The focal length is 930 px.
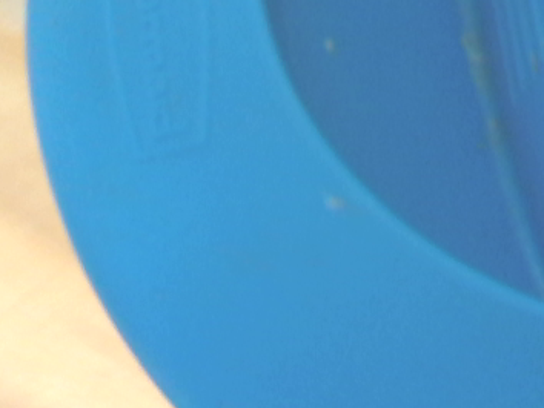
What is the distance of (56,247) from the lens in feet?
1.304

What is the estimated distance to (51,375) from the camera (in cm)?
39.1

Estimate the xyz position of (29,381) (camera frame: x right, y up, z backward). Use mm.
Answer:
(-98, -72, -391)

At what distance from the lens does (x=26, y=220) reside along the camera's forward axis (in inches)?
15.68

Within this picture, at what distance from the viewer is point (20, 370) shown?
0.392 metres

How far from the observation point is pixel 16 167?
40.1 cm

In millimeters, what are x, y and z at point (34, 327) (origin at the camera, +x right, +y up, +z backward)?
(-97, -50, -393)

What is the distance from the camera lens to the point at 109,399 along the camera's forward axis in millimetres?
391

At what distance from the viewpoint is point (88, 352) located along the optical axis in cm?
39.2

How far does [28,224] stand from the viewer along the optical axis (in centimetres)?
39.8
